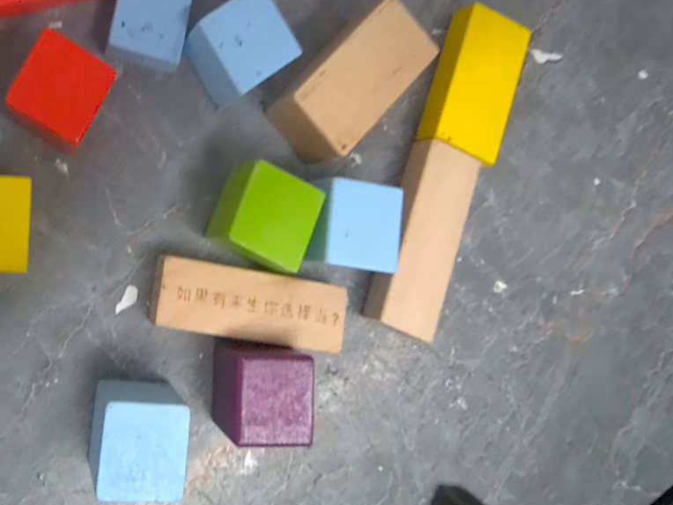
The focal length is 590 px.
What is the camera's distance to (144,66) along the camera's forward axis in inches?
8.66

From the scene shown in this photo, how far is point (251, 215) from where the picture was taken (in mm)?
212

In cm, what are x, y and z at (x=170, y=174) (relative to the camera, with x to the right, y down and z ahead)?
(-6.5, -2.8, 22.7)

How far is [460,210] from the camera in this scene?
272 mm

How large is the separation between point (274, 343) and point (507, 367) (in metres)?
0.115

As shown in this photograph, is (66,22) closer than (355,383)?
Yes

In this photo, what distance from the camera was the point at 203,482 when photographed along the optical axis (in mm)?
237

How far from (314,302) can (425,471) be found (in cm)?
8.8

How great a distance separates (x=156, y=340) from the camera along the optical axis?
227 mm

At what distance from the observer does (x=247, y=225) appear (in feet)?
0.695

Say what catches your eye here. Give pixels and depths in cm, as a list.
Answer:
- blue cube [141, 446]: 19.6 cm

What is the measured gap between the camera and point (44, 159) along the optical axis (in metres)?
0.203

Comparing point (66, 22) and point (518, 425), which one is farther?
point (518, 425)

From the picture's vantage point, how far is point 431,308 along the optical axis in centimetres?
26.6

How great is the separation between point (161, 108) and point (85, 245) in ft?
0.194

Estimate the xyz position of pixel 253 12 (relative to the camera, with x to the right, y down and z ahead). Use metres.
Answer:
(-0.029, -0.082, 0.211)

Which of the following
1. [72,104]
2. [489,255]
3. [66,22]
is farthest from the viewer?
[489,255]

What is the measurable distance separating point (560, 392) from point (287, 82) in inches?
6.99
